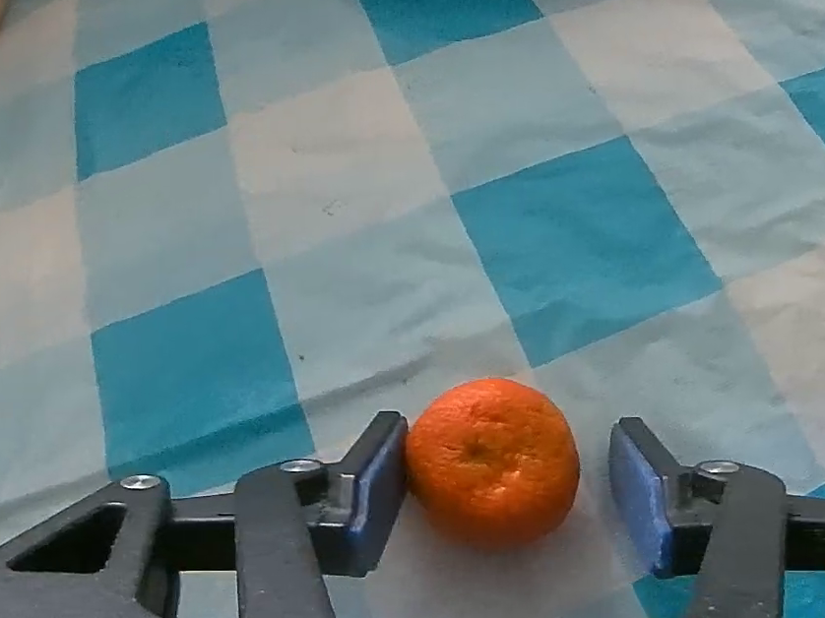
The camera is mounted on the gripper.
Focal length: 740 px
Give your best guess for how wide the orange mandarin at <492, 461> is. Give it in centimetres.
Just about 3.2 cm.

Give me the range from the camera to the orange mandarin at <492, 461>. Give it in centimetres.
13.0 cm, roughly.

